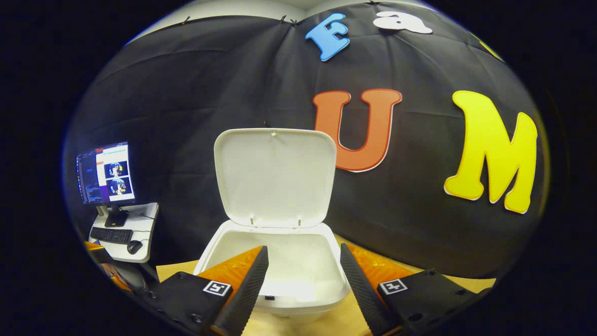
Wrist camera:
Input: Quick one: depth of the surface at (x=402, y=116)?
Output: roughly 13.9 inches
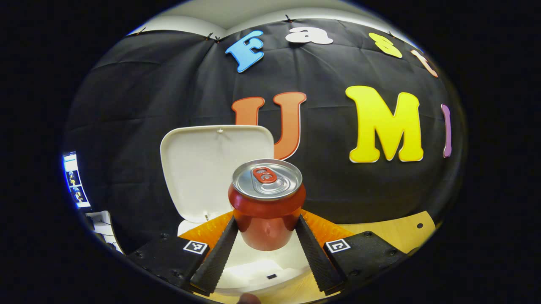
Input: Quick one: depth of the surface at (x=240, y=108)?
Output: roughly 21.6 inches
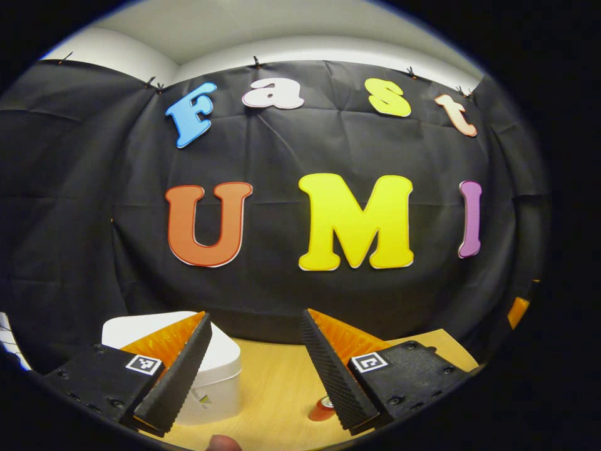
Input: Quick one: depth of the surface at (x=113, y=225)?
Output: roughly 21.3 inches
